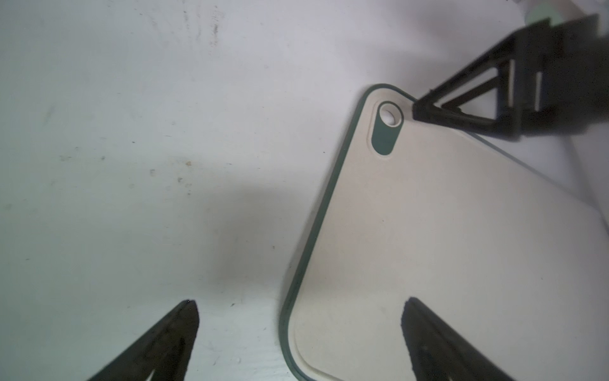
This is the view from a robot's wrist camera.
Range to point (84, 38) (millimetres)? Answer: 189 mm.
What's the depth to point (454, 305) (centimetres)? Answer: 20 cm.
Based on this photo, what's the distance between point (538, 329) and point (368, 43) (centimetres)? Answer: 34 cm.
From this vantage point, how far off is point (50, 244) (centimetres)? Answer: 15 cm.
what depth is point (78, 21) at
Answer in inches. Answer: 8 in.
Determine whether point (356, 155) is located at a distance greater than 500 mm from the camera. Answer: No.
